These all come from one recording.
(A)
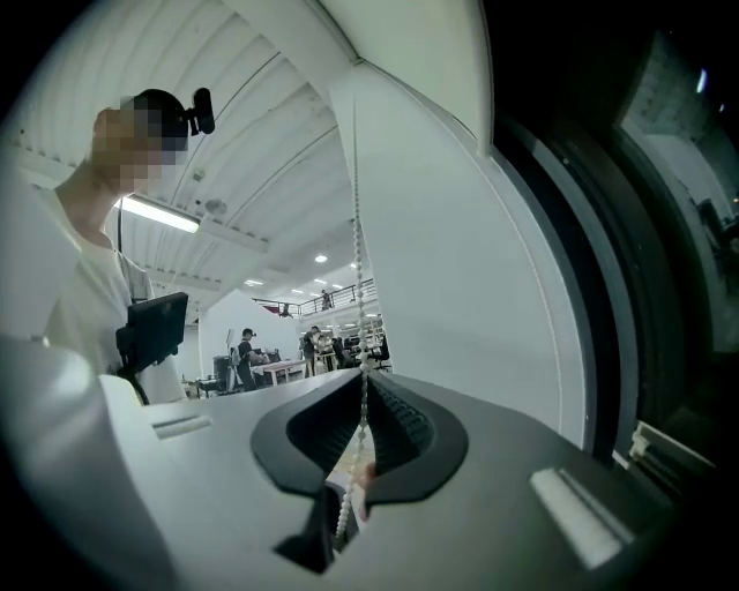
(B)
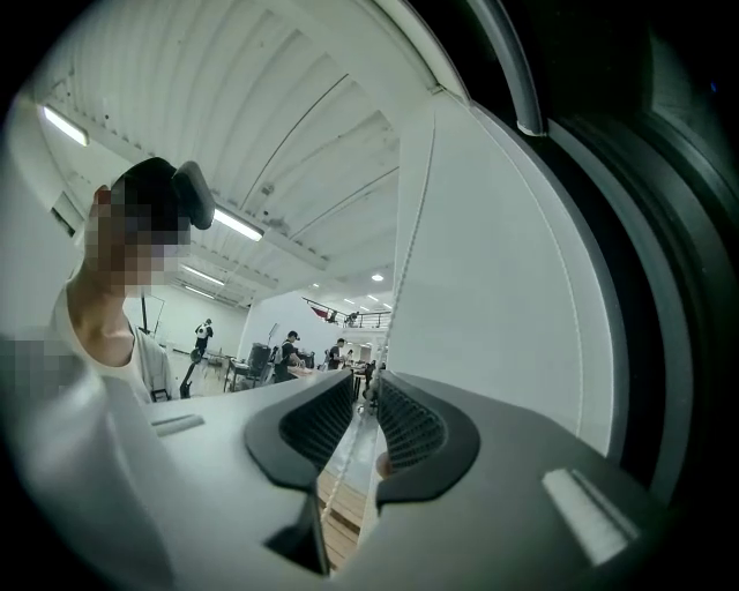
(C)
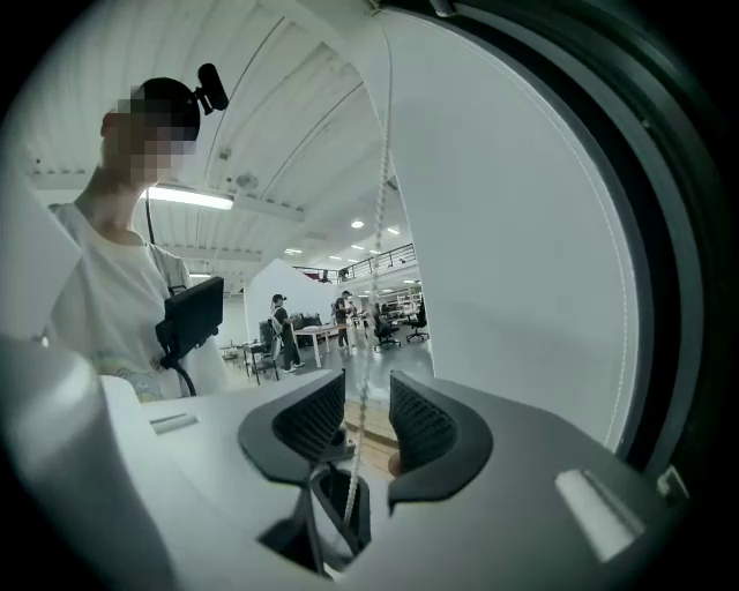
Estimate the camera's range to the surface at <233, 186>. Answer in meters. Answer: 1.49 meters.
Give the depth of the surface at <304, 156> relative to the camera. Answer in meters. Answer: 1.40 meters.
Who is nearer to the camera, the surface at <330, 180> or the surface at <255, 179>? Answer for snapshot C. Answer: The surface at <255, 179>.
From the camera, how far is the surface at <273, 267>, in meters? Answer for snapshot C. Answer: 4.05 meters.
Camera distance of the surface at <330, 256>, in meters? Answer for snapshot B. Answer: 2.45 meters.
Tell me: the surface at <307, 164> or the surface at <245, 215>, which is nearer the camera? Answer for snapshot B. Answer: The surface at <307, 164>.
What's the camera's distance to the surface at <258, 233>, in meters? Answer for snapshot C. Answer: 2.61 meters.
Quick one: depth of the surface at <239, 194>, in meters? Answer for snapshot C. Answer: 1.59 meters.
